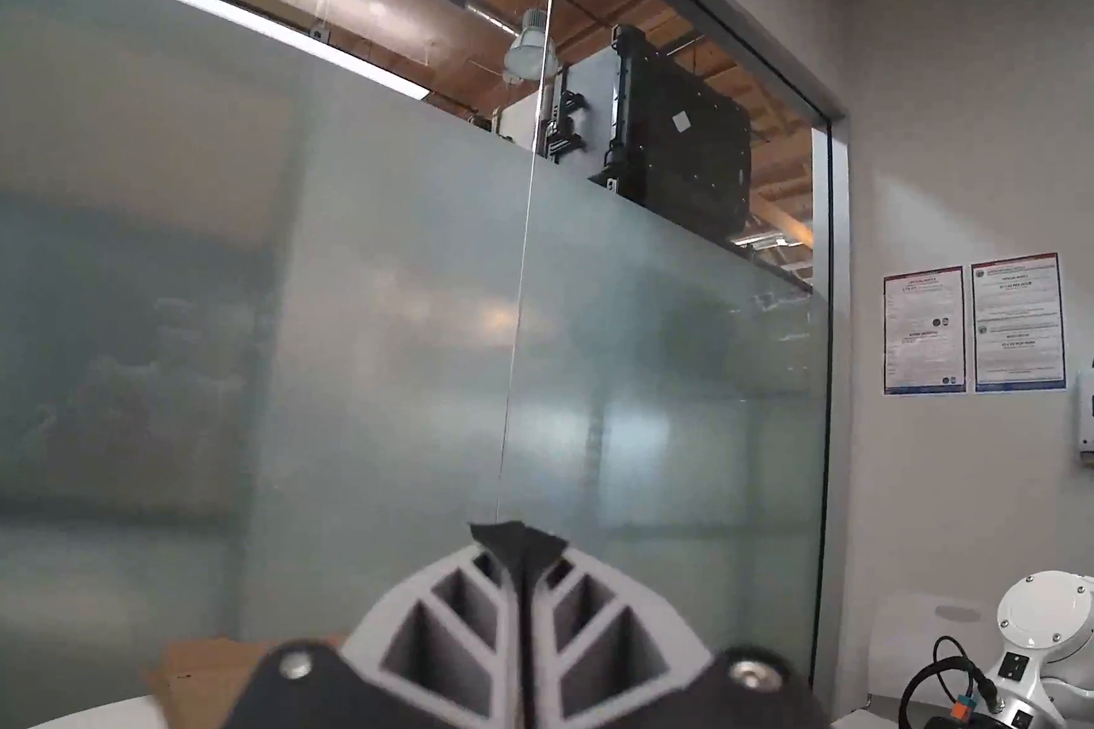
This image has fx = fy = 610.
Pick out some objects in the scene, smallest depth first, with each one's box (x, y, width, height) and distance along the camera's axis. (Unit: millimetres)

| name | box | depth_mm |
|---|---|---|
| paper sign | [972, 253, 94, 140] | 1632 |
| paper sign | [884, 267, 82, 128] | 1848 |

